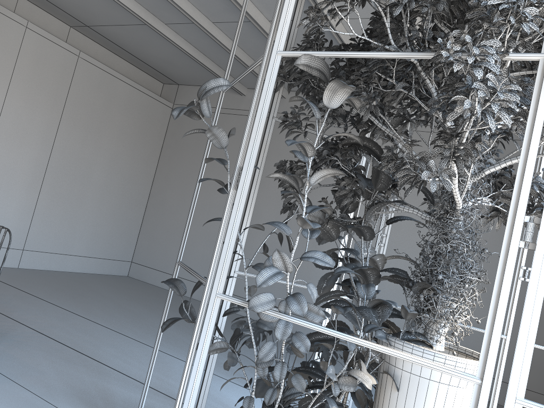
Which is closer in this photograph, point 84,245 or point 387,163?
point 387,163

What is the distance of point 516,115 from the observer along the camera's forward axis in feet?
5.85

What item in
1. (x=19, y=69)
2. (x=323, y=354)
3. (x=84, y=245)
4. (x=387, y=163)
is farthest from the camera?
(x=84, y=245)

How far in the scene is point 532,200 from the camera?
2.82m

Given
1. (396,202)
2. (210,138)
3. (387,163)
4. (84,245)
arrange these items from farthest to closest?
(84,245), (396,202), (210,138), (387,163)

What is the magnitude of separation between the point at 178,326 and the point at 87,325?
1.40 meters

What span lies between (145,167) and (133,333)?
5124 mm

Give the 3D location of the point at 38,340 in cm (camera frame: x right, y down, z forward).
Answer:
(-221, 129, 445)

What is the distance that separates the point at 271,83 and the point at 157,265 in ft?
26.9

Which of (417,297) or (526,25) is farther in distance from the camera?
(417,297)

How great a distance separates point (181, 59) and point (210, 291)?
749 cm

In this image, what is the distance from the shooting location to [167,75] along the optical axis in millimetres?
9986

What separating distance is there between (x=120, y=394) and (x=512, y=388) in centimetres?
303

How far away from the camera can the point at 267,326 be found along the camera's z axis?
2.34 meters

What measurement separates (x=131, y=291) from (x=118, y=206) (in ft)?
6.74

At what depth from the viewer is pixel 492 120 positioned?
162cm

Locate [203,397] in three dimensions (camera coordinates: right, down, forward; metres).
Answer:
(-0.46, 1.28, 3.13)

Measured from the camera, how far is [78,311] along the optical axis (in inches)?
235

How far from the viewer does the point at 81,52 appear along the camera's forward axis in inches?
324

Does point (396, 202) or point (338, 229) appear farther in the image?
point (338, 229)

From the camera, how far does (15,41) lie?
7.23 meters

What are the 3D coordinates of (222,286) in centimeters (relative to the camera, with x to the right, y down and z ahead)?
(-22, 36, 205)

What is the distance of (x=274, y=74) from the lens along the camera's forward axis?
2.13m
